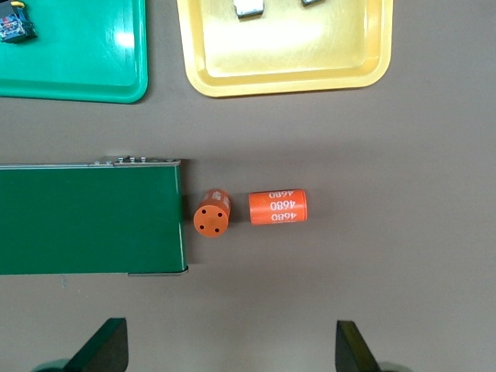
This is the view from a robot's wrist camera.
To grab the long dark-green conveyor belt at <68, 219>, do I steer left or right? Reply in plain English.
Aligning the TCP with the long dark-green conveyor belt at <68, 219> requires a shift to the left.
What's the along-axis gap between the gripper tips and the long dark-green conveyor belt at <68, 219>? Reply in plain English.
The approach-axis offset between the TCP and the long dark-green conveyor belt at <68, 219> is 30.7 cm.
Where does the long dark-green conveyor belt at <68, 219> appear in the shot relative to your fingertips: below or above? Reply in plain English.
The long dark-green conveyor belt at <68, 219> appears above the fingertips in the shot.
